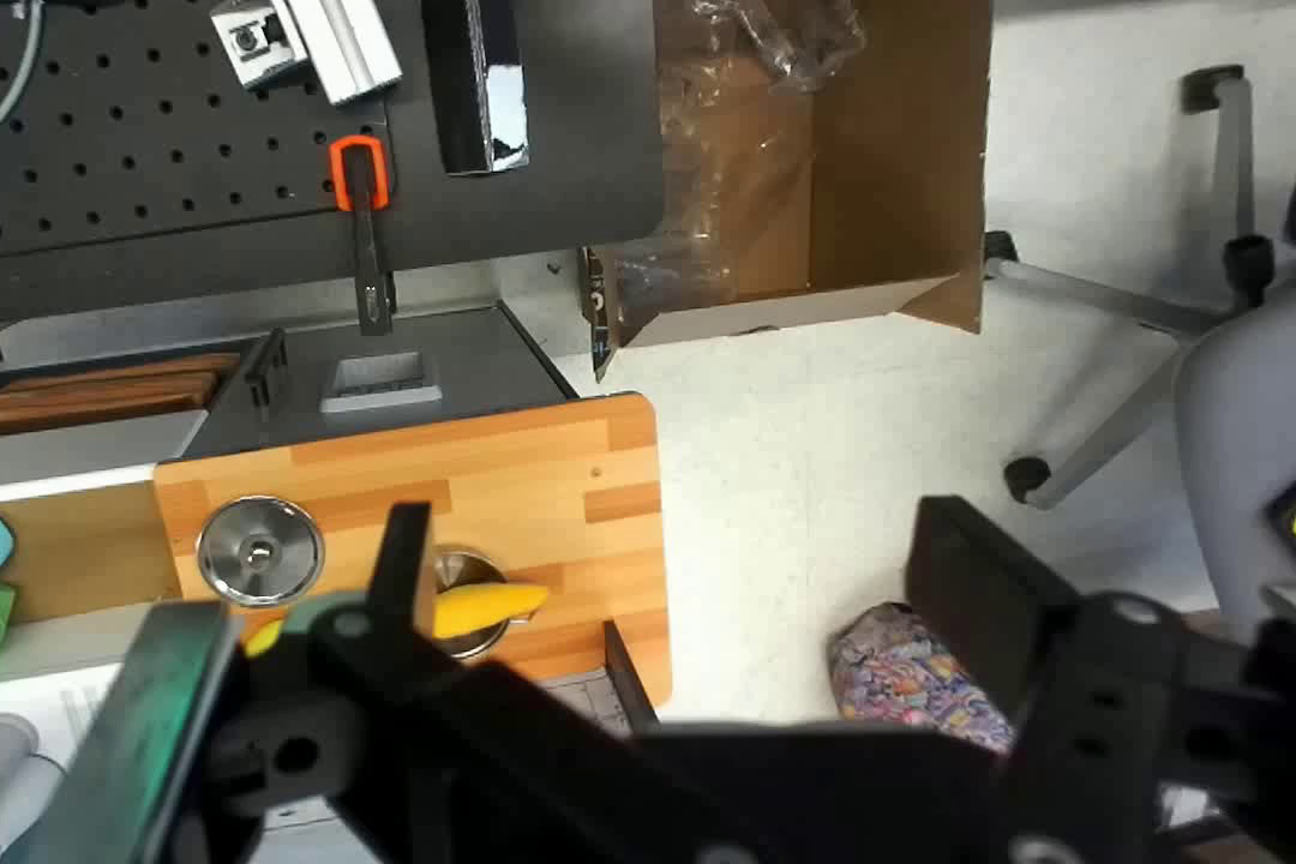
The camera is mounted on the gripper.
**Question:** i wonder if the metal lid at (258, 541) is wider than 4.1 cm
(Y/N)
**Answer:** Y

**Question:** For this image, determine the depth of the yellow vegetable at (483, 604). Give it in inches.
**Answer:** I'd estimate 27.2 in.

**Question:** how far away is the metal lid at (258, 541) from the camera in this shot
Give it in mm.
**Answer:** Roughly 695 mm from the viewpoint.

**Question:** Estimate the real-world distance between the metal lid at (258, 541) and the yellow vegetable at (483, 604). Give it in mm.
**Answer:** Close to 184 mm.

